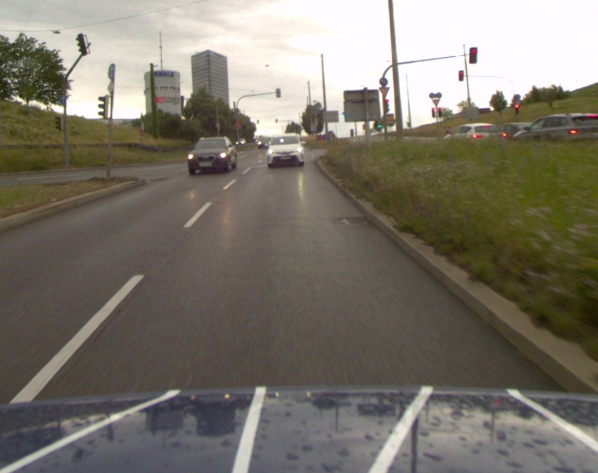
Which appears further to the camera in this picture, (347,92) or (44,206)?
(347,92)

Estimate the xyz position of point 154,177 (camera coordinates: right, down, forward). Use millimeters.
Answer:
(-6436, -2583, 21002)

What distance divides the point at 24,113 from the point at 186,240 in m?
52.3

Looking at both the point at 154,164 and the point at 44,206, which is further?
the point at 154,164

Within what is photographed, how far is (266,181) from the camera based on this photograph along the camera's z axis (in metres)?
17.3

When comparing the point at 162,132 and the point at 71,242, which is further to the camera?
the point at 162,132

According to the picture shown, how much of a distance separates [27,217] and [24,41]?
60820mm

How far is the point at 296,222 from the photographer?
942 centimetres

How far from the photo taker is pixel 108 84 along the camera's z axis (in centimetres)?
1679

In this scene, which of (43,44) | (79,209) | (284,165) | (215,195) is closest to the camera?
(79,209)

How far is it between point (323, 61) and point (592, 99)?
46.4m

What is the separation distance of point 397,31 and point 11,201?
21247 millimetres

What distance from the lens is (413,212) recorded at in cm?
826

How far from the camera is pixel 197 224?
9.48 m

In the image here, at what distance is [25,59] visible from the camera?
57922mm

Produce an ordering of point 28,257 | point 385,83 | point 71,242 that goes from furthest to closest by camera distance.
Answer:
point 385,83
point 71,242
point 28,257

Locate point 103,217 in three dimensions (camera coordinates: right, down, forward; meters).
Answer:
(-4.34, -0.43, 10.60)

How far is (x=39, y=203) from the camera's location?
11.5m

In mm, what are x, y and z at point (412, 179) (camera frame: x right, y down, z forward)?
(2084, -1103, 9417)

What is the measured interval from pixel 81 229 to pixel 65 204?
291 cm

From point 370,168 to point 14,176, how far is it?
20.2m

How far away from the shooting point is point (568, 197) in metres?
6.92

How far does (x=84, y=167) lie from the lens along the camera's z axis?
2749 centimetres
